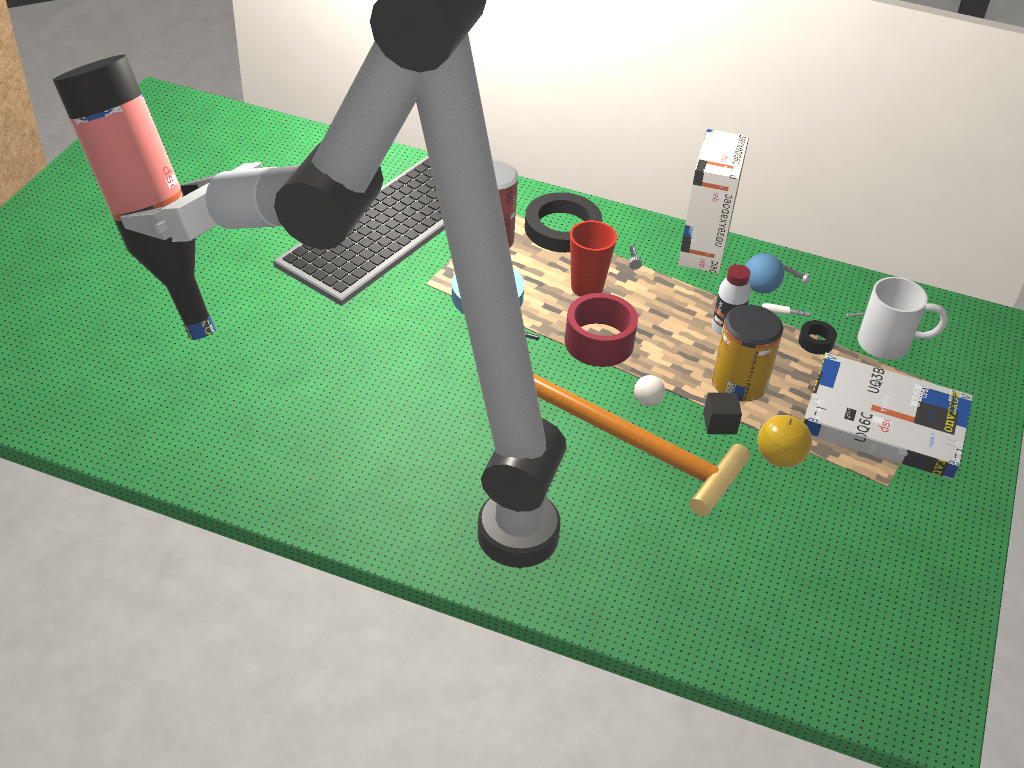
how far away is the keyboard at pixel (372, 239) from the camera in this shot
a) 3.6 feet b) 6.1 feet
b)
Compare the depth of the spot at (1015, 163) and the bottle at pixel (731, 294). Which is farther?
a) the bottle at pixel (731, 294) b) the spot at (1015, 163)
b)
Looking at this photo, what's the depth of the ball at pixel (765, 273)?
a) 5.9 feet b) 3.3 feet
a)
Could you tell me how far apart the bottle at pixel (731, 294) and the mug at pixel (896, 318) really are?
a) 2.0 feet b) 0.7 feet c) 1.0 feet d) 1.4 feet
b)
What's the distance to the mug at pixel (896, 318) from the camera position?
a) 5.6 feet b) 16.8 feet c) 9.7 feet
a)
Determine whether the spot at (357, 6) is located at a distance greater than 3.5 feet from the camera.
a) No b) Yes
b)
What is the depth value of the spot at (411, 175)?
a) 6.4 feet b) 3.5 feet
a)
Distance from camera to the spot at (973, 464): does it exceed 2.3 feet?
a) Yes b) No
a)
